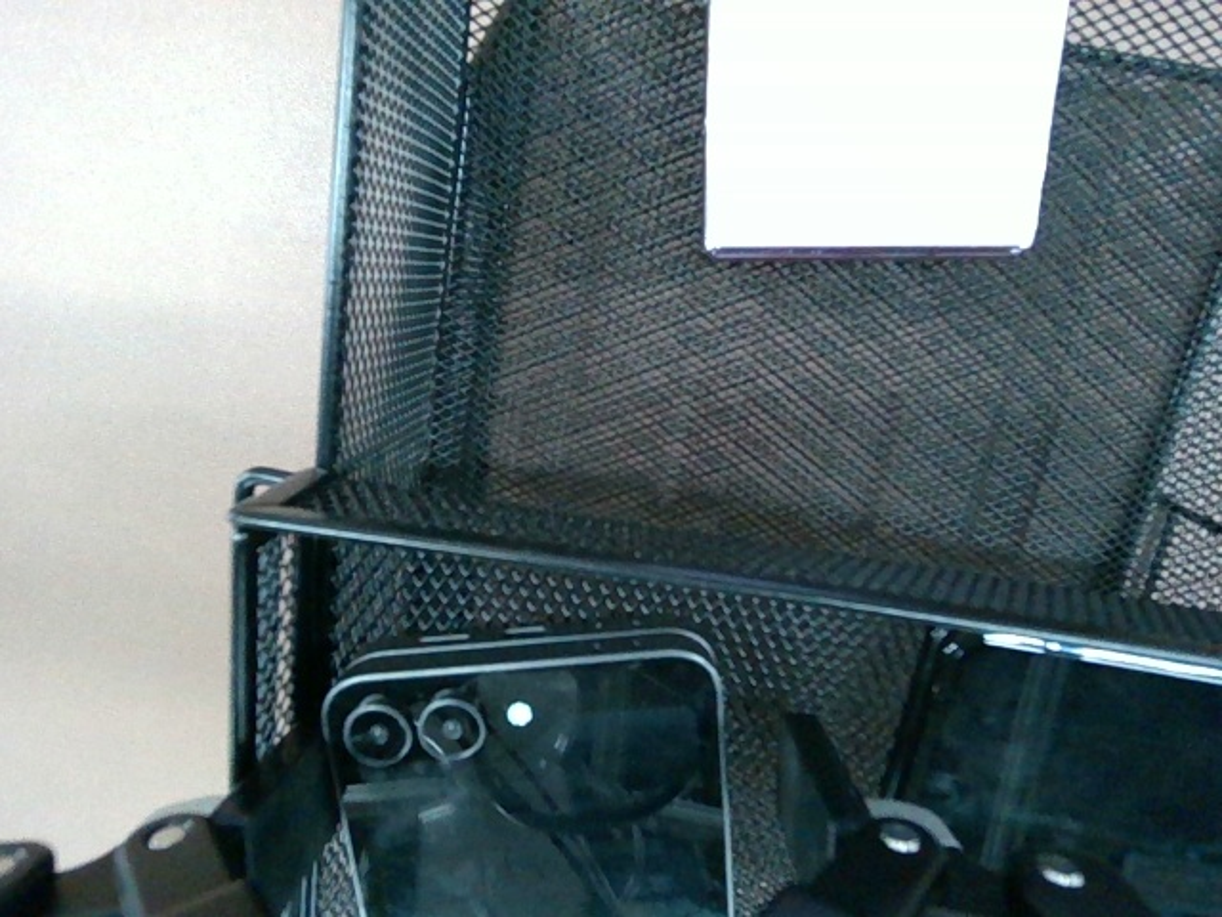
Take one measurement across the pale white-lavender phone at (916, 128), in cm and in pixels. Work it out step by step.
True span ~ 7.5 cm
Opposite edges: (705, 128), (1051, 128)
Span in the image = 1051 - 705 = 346 px
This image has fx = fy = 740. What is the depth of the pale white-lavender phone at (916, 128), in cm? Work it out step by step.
Distance = focal length * true span / span in the image = 740 * 7.5 / 346 = 16.0 cm
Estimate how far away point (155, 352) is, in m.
0.263
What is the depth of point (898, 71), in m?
0.158
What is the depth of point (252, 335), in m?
0.261
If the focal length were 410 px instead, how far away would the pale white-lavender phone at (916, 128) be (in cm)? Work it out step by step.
Distance = focal length * true span / span in the image = 410 * 7.5 / 346 = 8.9 cm
